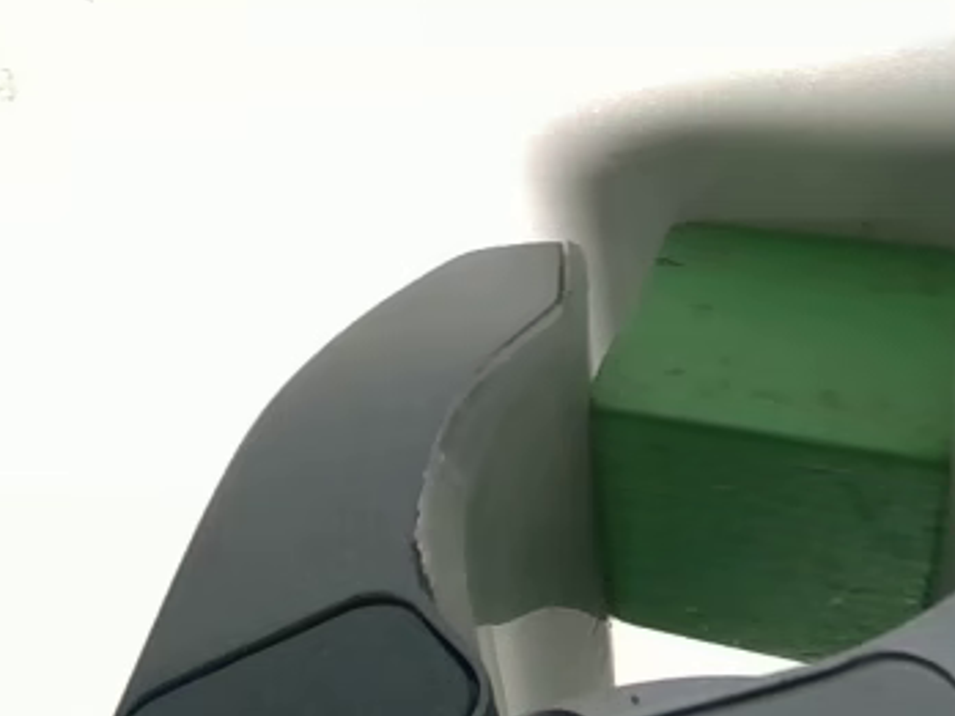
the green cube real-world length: 5.3 cm
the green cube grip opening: 3.6 cm
